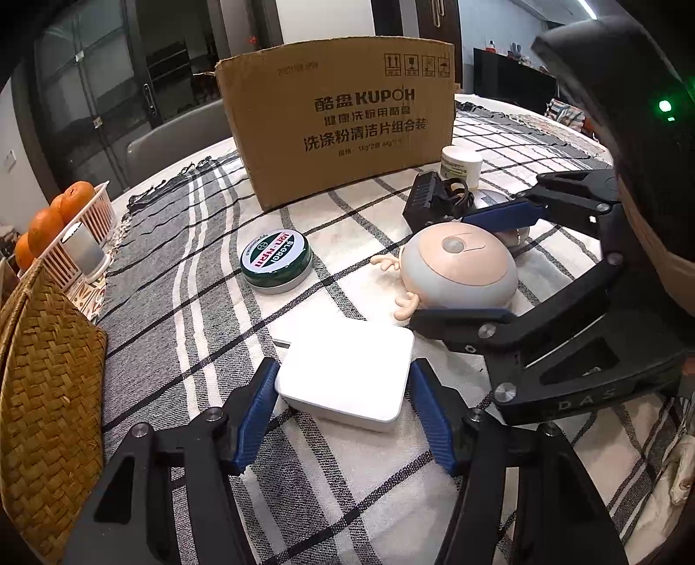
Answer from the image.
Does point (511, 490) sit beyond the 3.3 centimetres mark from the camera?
Yep

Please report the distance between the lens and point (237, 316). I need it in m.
Roughly 0.16 metres

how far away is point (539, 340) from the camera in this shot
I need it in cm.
Roughly 7 centimetres

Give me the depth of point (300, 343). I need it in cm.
Roughly 12 centimetres

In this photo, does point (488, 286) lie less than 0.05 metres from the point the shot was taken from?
Nope

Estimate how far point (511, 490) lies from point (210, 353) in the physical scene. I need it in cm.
Roughly 18 centimetres

